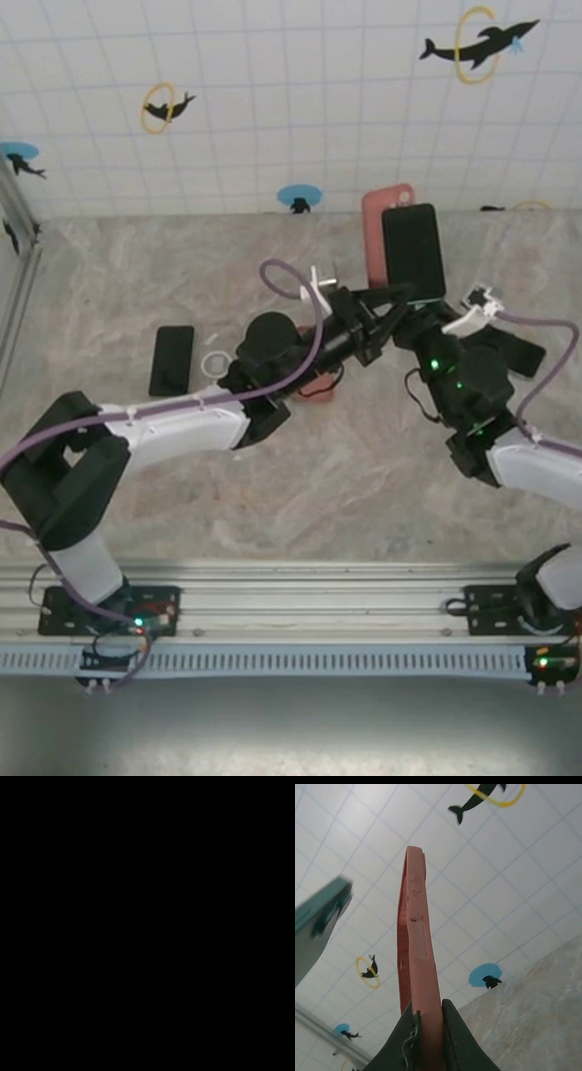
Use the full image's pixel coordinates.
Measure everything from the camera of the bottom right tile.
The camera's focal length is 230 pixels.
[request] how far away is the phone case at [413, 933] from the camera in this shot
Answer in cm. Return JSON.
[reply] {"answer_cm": 10}
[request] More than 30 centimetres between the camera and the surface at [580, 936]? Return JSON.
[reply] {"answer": true}
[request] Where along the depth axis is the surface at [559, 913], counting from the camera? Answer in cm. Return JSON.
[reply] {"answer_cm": 48}
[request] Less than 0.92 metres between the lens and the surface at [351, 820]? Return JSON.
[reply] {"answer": true}
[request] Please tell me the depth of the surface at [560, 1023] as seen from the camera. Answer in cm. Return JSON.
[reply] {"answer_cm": 36}
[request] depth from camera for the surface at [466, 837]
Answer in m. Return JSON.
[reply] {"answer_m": 0.44}
